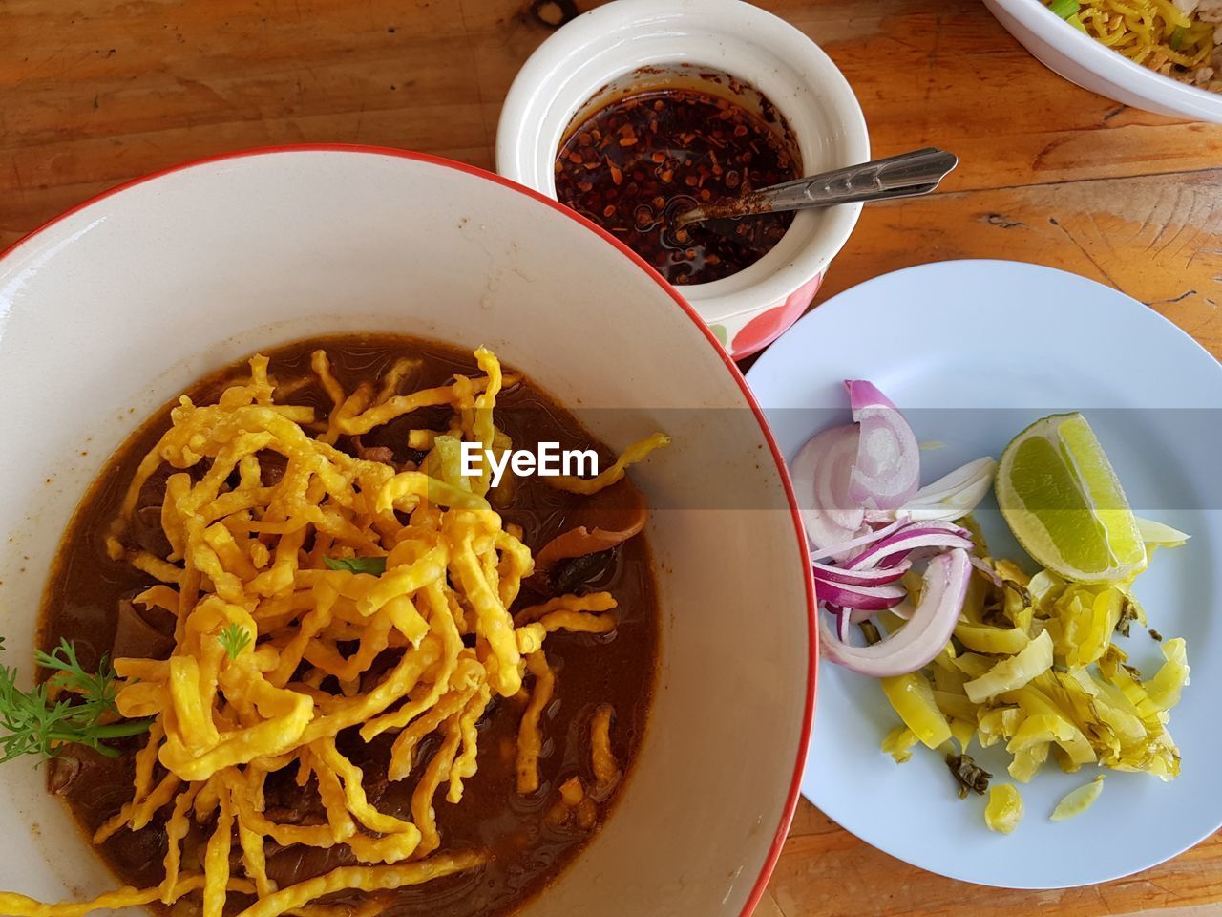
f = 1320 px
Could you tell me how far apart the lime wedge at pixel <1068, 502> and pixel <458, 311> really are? 16.4 centimeters.
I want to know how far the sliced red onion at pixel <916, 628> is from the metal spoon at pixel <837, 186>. 11.4 centimeters.
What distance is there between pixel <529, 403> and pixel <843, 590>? 9.5 centimeters.
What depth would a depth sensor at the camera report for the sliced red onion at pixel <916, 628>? 34.0 centimeters.
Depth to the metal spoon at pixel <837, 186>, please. 31.5 centimeters.
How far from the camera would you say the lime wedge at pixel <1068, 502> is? 34.3 centimeters.
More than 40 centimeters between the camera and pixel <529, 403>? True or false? False.
